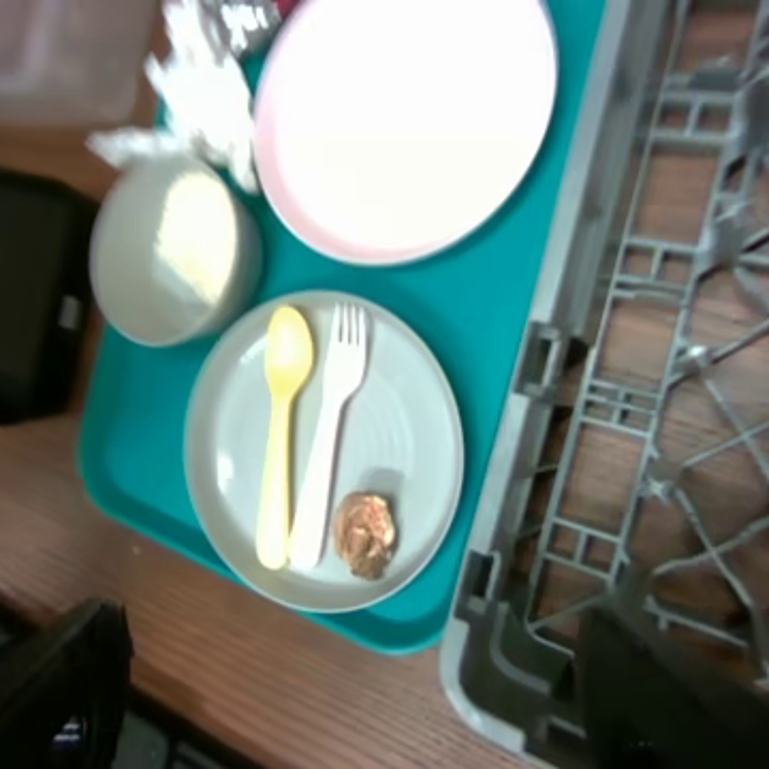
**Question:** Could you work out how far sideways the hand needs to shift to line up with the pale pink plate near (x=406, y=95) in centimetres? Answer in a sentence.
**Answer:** The lateral offset of the pale pink plate from the gripper fingertips is 3.0 centimetres to the right.

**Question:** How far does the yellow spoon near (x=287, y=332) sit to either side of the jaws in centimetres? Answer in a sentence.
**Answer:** Lining my fingers up with the yellow spoon takes a sideways move of 4.1 centimetres to the left.

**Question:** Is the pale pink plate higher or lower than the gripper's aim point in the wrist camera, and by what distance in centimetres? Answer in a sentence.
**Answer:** The up/down offset of the pale pink plate from the tool axis, in the tool frame, is 5.5 centimetres up.

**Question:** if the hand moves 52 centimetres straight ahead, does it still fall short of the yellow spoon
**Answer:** No

